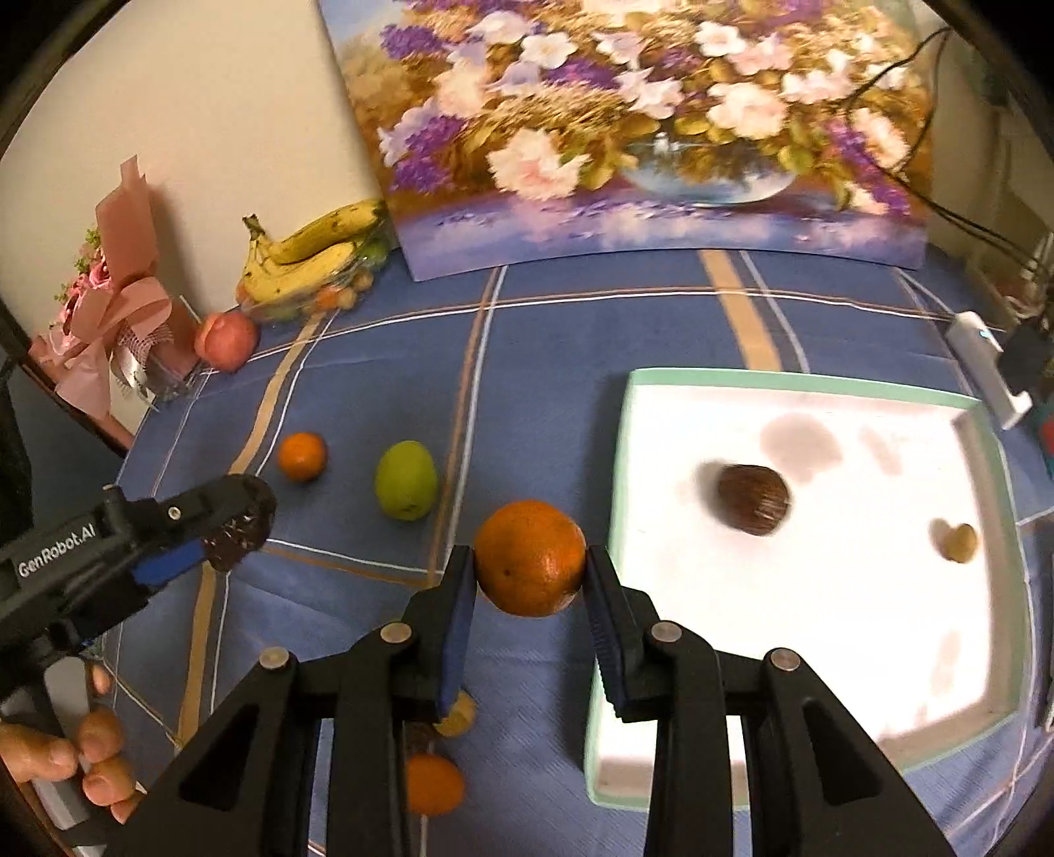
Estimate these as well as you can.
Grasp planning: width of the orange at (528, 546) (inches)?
1.2 inches.

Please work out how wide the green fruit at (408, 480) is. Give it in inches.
1.5 inches.

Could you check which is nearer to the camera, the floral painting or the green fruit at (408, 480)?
The green fruit.

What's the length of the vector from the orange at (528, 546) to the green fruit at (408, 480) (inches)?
5.5 inches.

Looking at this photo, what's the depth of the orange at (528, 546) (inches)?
4.3 inches.

